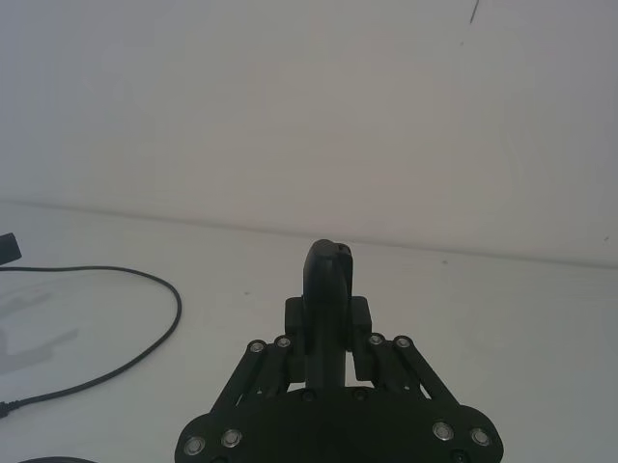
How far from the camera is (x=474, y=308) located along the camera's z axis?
1.445ft

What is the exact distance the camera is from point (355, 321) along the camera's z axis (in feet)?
0.504

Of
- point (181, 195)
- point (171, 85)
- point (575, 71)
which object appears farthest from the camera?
point (181, 195)

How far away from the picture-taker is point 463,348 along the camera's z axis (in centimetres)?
38.0

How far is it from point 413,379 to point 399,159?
1.439 ft

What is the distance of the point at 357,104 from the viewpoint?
51.3 centimetres

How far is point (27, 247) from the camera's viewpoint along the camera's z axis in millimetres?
551

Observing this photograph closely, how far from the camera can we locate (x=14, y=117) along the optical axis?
2.071 ft

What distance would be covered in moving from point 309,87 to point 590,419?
0.467 metres

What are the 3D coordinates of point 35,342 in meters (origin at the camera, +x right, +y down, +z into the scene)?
(-0.274, 0.112, 0.377)

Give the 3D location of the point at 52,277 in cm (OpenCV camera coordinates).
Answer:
(-32.8, 5.9, 48.2)

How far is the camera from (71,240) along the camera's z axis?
57.5 cm

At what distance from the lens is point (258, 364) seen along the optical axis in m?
0.136

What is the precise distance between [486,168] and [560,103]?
0.367 feet

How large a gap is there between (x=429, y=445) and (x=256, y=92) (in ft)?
1.689

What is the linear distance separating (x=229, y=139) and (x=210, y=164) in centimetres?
5.4

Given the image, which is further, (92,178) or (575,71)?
(92,178)

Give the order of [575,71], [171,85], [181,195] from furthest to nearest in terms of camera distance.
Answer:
[181,195] > [171,85] > [575,71]

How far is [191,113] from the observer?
0.565m

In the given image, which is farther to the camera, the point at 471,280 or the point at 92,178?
the point at 92,178

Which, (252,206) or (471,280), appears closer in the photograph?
(471,280)

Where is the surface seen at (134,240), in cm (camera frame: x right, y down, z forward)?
(-26.7, 1.5, 57.9)

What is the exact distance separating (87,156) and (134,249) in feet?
0.682
